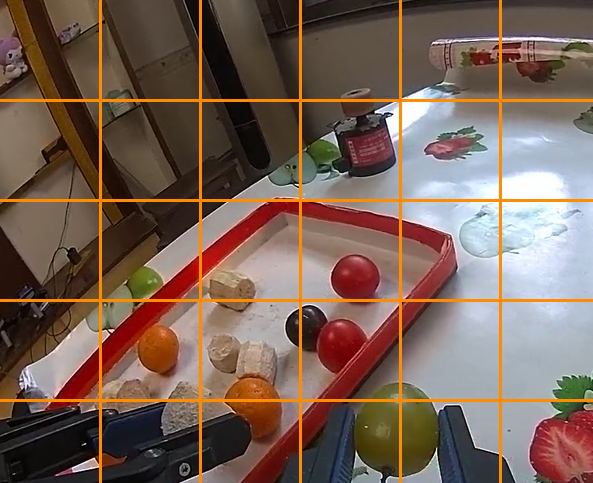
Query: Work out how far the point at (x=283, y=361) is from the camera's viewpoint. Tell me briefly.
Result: I'd say 0.268 m.
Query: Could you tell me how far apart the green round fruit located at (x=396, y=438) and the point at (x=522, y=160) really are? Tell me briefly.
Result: approx 0.360 m
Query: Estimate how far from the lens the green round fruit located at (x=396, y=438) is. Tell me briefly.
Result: 0.101 m from the camera.
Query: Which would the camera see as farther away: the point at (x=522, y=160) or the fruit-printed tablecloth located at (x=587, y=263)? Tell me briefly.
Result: The point at (x=522, y=160).
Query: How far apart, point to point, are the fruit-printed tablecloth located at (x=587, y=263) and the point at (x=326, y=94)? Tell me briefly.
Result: roughly 1.962 m
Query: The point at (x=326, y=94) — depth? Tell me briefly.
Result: That's 2.044 m.
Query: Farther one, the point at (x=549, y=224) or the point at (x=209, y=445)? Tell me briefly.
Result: Looks like the point at (x=549, y=224).
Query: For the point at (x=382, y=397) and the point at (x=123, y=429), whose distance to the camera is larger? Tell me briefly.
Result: It's the point at (x=123, y=429).
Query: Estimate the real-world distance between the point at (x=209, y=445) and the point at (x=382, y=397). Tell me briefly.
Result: About 0.075 m, straight-line.
